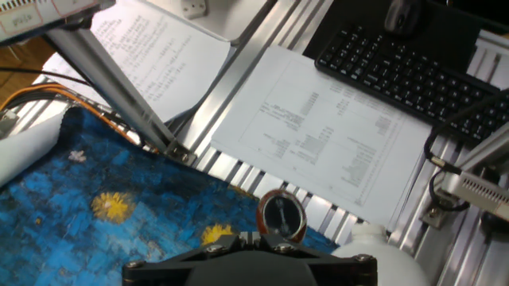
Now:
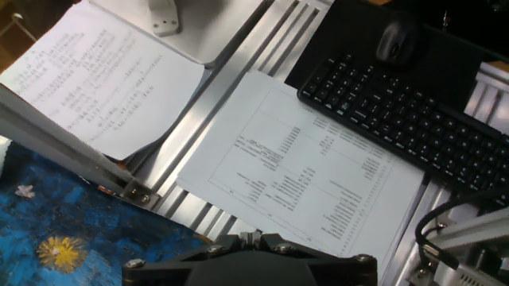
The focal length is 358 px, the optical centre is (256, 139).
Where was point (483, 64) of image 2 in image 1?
[482, 32]
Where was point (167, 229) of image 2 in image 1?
[205, 183]
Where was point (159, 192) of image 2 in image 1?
[196, 152]
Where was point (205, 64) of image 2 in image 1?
[231, 41]
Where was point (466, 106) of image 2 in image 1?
[468, 68]
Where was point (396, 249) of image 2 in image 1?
[409, 192]
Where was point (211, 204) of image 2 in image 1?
[242, 161]
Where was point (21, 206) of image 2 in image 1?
[74, 168]
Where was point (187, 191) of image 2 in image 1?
[220, 151]
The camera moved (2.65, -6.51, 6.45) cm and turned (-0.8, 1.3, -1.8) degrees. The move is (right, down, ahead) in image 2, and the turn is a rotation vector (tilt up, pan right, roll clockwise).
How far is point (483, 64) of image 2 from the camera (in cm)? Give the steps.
In image 1: (482, 32)
Lens distortion: small
With the camera's turn undone = (482, 32) rotated by (0.8, -1.3, 1.8) degrees = (475, 35)
Shift in y = 35 - 64 = -29 px
Pixels from centre = 35 - 139 = -104 px
Depth = (focal length * move down - pixels from centre * move ahead) / shift = (358 * (-6.51) - (-104) * 6.45) / (-29) = (-2330.58 - (-670.8)) / (-29) = -1659.78 / (-29) = 57.2 cm
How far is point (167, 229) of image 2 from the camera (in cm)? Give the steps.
In image 1: (205, 183)
Lens distortion: small
With the camera's turn undone = (205, 183) rotated by (0.8, -1.3, 1.8) degrees = (195, 176)
Shift in y = 176 - 229 = -53 px
Pixels from centre = 176 - 139 = 37 px
Depth = (focal length * move down - pixels from centre * move ahead) / shift = (358 * (-6.51) - 37 * 6.45) / (-53) = (-2330.58 - 238.65) / (-53) = -2569.23 / (-53) = 48.5 cm
